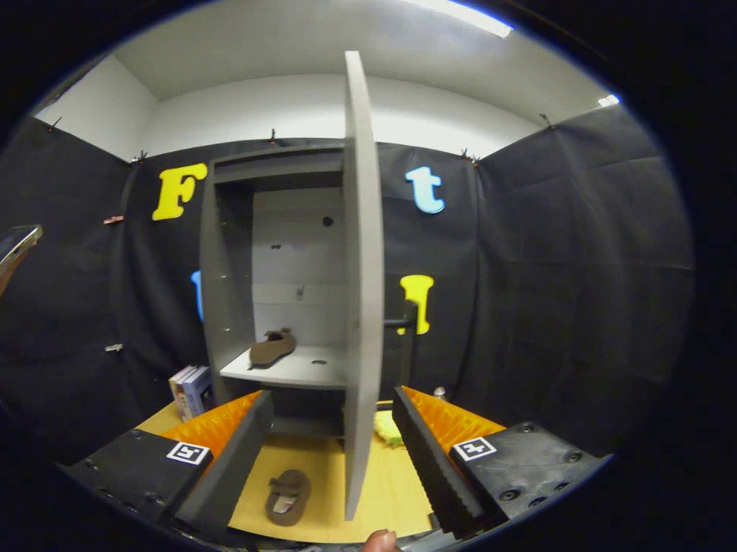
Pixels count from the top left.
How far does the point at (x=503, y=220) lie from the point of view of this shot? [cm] 106.7 cm
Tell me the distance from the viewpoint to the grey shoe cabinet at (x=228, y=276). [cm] 58.4 cm
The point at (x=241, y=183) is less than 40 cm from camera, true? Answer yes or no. No
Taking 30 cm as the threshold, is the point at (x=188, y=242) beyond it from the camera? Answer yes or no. Yes
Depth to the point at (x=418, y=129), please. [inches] 47.5 in
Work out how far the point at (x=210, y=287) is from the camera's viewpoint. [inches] 19.3 in
